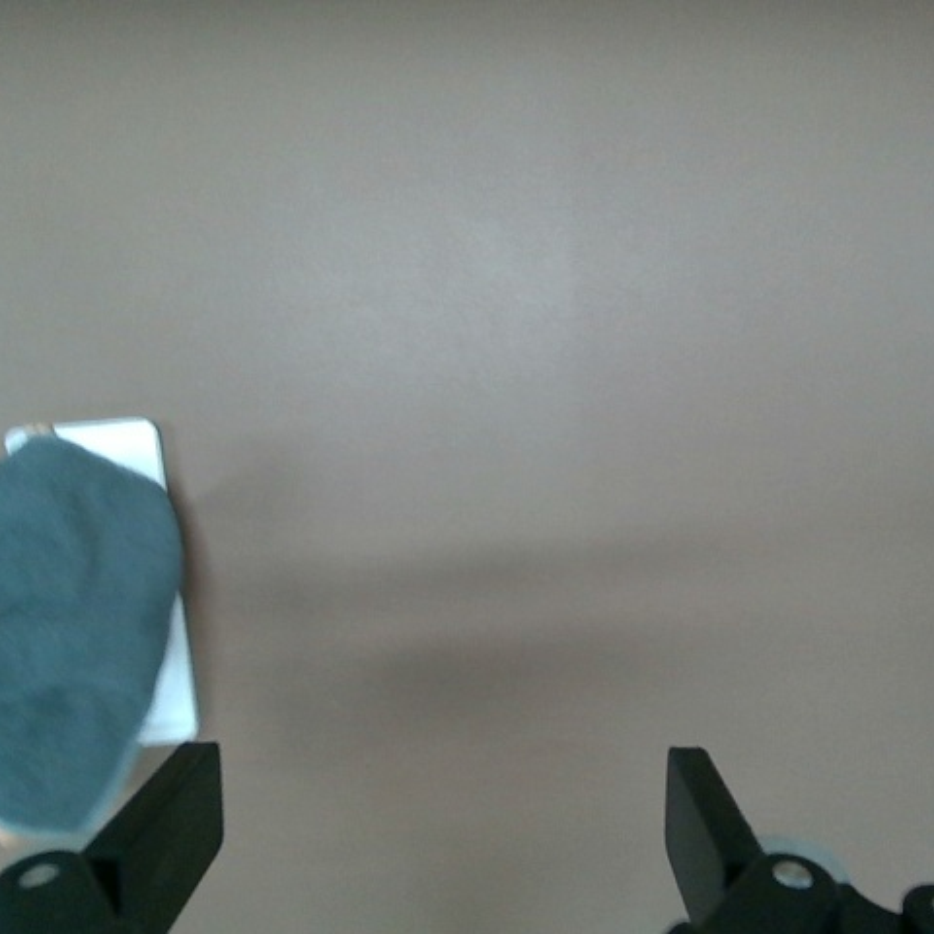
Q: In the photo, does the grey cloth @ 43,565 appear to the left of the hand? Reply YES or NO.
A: YES
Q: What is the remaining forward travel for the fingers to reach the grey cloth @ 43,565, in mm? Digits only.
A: 272
